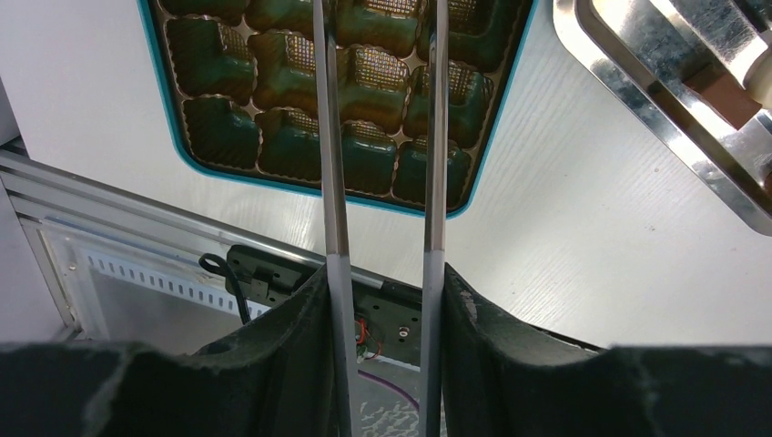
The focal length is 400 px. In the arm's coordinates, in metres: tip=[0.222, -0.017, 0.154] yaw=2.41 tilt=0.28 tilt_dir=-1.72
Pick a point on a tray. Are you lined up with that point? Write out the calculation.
Tray: pixel (231, 45)
Going straight down, the gripper lands at: (414, 147)
Gap right in the picture ~ -0.106 m
Gap up in the picture ~ 0.050 m
Picture right, in the arm's axes = (cos(yaw), sin(yaw)) = (cos(2.41), sin(2.41)) = (-0.744, 0.668)
Picture up, in the arm's axes = (-sin(yaw), cos(yaw)) = (-0.668, -0.744)
Move = gap right * picture right + gap up * picture up = -0.106 * (-0.744, 0.668) + 0.050 * (-0.668, -0.744) = (0.045, -0.108) m
Goal = tip + move = (0.222, -0.017) + (0.045, -0.108) = (0.267, -0.125) m
Length of the move = sqrt(0.045**2 + (-0.108)**2) = 0.117 m
Lined up (within 0.02 m)? 0.117 >= 0.02, so no
